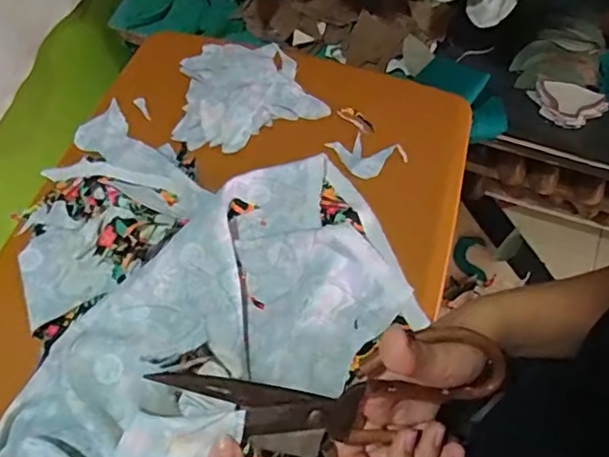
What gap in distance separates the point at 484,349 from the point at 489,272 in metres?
1.091

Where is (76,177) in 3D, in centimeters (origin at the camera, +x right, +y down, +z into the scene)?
(-26.5, -6.3, 70.2)

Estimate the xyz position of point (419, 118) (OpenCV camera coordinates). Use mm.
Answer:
(148, -140, 702)

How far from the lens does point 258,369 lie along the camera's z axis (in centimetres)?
57.9

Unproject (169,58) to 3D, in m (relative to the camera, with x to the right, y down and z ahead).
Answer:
(-0.182, -0.234, 0.787)

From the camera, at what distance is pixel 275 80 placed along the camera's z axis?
0.750 meters

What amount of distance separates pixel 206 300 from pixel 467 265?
904mm

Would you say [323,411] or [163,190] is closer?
[323,411]

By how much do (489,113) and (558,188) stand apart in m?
0.295

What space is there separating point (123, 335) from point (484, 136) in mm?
548

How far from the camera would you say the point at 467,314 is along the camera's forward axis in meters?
0.346

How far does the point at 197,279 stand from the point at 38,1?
0.593 metres

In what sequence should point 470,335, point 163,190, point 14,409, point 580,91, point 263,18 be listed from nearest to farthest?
point 470,335, point 14,409, point 163,190, point 580,91, point 263,18

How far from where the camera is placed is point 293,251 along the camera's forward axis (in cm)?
62.3

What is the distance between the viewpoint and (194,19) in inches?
38.38

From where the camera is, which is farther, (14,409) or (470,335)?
(14,409)

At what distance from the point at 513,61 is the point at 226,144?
469 mm

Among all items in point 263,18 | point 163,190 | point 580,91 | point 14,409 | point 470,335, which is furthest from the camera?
point 263,18

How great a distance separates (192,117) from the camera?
29.14 inches

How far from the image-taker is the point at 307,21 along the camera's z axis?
89.1 cm

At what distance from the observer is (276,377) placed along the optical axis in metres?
0.565

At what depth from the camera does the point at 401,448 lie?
33.8 cm

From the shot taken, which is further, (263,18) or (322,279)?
(263,18)
